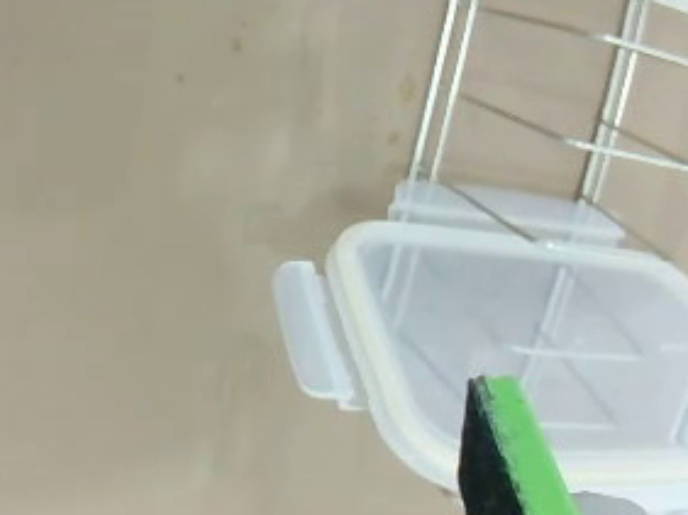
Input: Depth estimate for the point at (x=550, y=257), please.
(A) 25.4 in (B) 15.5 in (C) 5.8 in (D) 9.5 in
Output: (B) 15.5 in
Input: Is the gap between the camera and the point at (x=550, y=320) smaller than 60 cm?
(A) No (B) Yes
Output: (B) Yes
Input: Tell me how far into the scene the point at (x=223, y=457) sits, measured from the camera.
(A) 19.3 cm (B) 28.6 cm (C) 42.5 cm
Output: (C) 42.5 cm
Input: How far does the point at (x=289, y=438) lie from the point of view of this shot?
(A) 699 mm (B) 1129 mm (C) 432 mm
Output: (C) 432 mm
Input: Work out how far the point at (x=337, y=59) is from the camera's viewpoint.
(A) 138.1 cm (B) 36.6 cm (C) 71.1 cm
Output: (B) 36.6 cm
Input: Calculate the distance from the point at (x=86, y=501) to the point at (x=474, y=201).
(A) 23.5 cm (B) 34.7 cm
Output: (A) 23.5 cm
